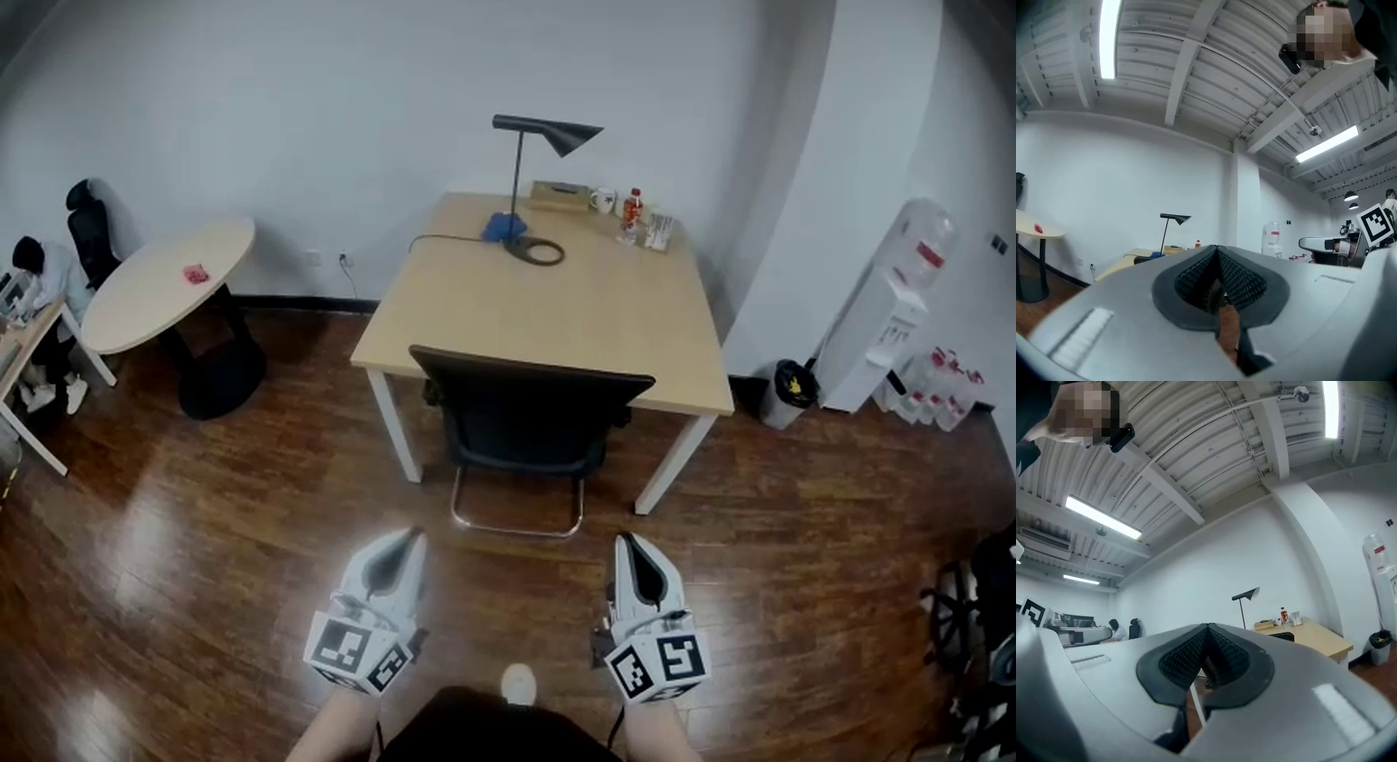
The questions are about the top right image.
Prompt: Straight-line distance, the spot at (1253,191) to the table at (1126,262)?
Response: About 2.06 m.

Prompt: How much distance separates the camera from the spot at (1264,198)?
Response: About 2.37 m.

Prompt: is the camera less than 3.9 m away from the spot at (1226,218)
(yes/no)
Response: Yes.

Prompt: Need the farther of the spot at (1240,242) and the table at (1126,262) from the camera.
Response: The spot at (1240,242).

Prompt: How far away from the viewer does the spot at (1149,198) sit?
Response: About 1.55 m.

Prompt: distance from camera to the spot at (1253,191)?
Response: About 1.97 m.

Prompt: From this vantage point, how far off is the spot at (1141,159)?
Response: About 1.63 m.

